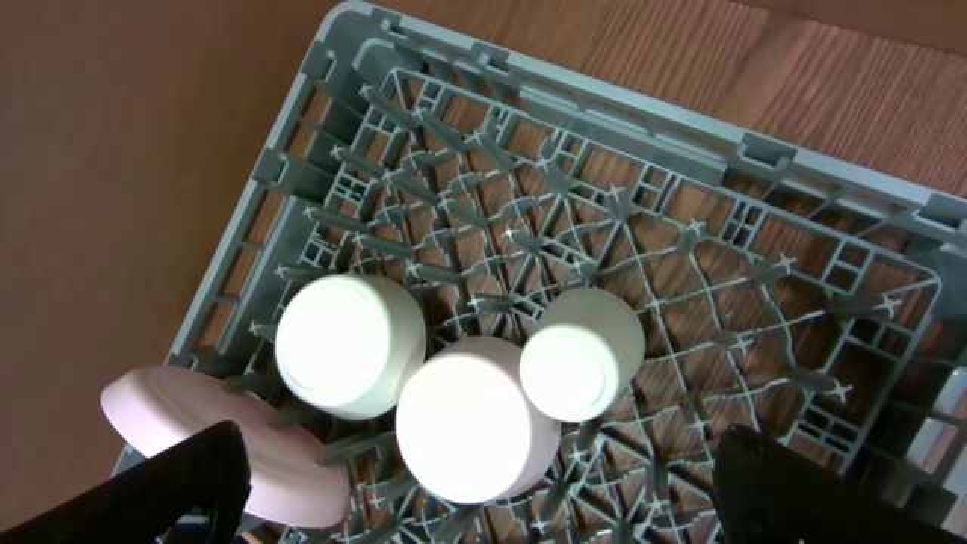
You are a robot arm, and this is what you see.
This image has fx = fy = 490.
If I wanted my jaws lined up with the rack at (726, 302), how far would I slide sideways, in millimeters? That's 181 mm right.
What is the forward (approach-axis) distance from the jaw tips to the rack at (726, 302), in millimeters? The rack at (726, 302) is 249 mm ahead.
